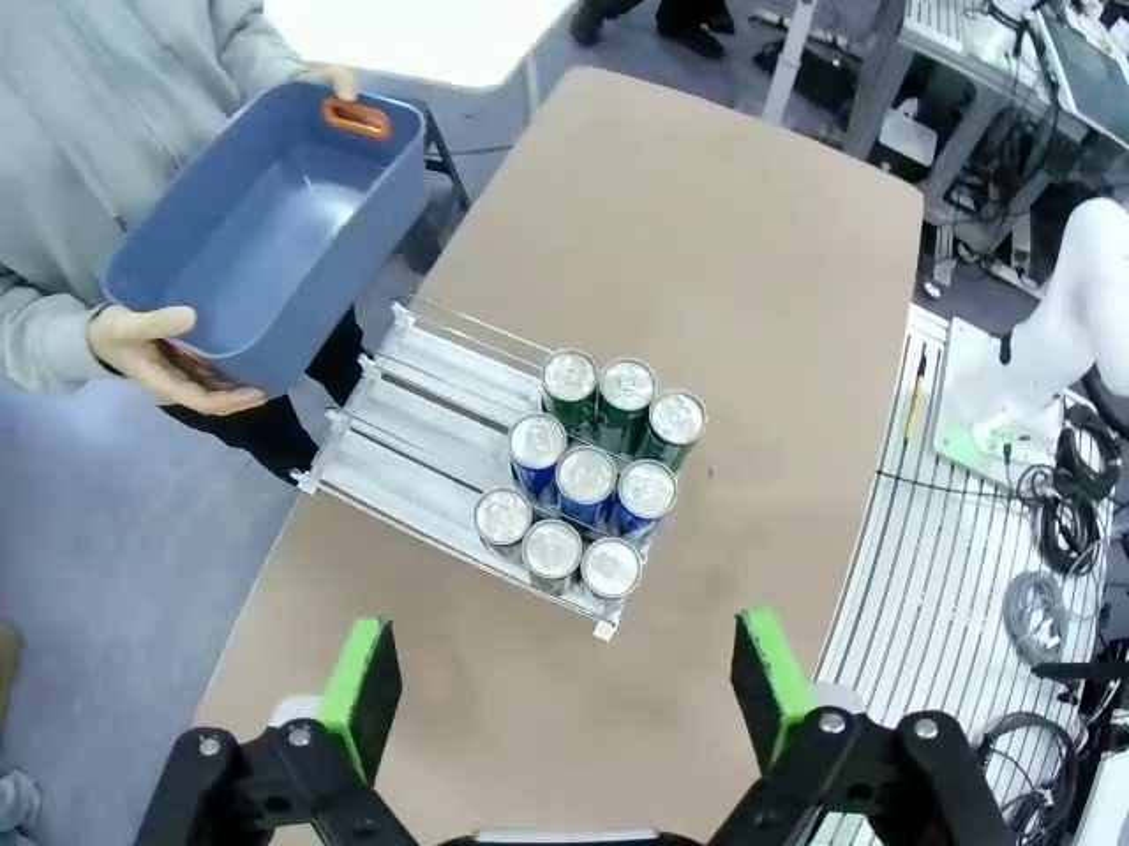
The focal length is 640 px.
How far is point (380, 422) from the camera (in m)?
0.700
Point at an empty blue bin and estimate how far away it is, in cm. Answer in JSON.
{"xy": [265, 231], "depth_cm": 54.6}
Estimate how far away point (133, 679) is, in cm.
137.0
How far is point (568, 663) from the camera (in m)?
0.618
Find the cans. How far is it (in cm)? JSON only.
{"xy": [581, 487], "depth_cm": 53.6}
